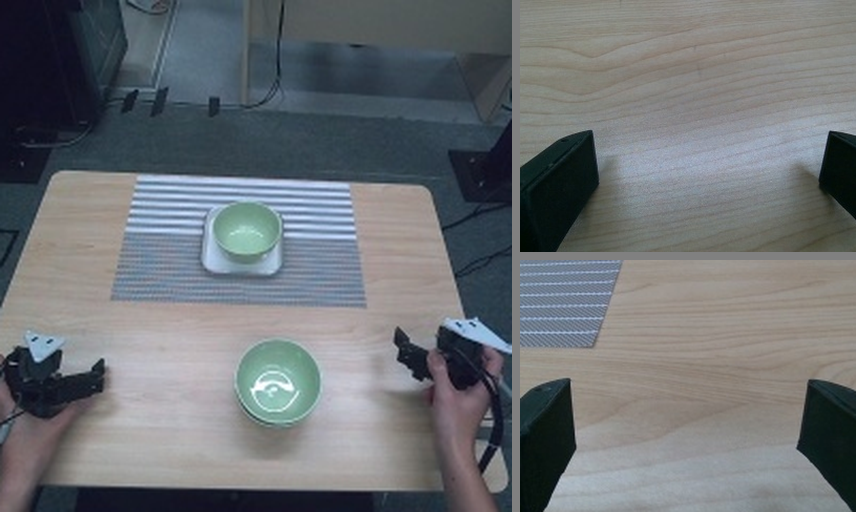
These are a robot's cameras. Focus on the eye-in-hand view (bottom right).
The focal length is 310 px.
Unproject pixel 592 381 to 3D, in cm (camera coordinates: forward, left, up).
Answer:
(17.3, 5.4, 0.2)

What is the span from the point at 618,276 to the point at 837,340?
0.153m

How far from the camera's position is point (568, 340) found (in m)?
0.192

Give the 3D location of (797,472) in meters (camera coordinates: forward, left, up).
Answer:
(0.140, -0.047, -0.037)

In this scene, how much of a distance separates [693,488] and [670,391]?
5.2 centimetres

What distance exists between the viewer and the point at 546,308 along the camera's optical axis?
8.27 inches

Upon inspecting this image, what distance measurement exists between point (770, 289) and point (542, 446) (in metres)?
0.180

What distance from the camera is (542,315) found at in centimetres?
20.6

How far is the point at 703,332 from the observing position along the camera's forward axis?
19.0cm

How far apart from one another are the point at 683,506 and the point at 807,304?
14.4 cm

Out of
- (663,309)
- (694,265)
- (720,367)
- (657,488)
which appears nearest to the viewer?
(657,488)

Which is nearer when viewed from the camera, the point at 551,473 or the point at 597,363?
the point at 551,473

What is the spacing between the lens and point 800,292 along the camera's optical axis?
206 millimetres

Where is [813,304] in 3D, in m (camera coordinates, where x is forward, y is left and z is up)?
(0.199, -0.077, 0.051)

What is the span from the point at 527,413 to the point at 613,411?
89 millimetres

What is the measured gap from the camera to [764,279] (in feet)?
0.706

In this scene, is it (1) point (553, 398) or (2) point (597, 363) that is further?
(2) point (597, 363)

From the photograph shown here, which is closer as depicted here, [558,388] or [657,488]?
[558,388]

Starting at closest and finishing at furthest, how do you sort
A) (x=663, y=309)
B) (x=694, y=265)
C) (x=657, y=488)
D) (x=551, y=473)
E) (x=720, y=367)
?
(x=551, y=473)
(x=657, y=488)
(x=720, y=367)
(x=663, y=309)
(x=694, y=265)

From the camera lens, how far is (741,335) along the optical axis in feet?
0.615

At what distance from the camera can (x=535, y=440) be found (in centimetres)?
6.9

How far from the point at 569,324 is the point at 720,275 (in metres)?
0.110

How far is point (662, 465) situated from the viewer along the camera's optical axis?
144 millimetres
